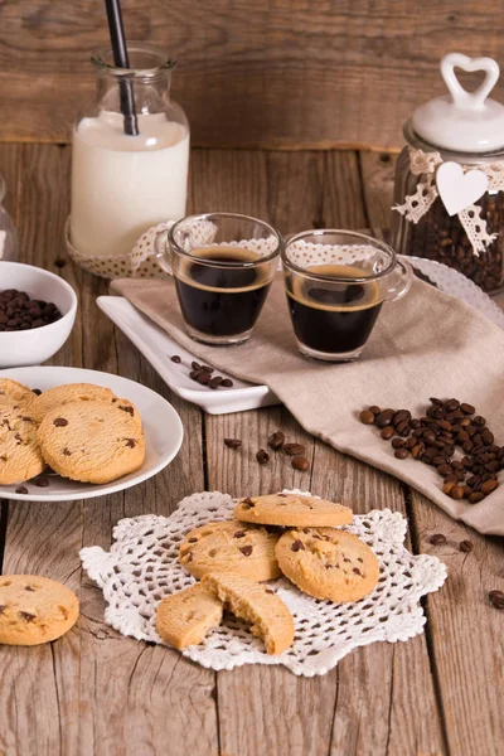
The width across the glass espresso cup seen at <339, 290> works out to 71 mm.
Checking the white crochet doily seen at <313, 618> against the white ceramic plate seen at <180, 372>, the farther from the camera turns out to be the white ceramic plate.
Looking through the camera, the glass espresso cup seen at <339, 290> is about 1053 mm away.
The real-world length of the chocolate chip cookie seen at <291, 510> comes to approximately 60 mm.
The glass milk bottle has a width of 75 mm.
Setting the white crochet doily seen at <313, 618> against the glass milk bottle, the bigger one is the white crochet doily.
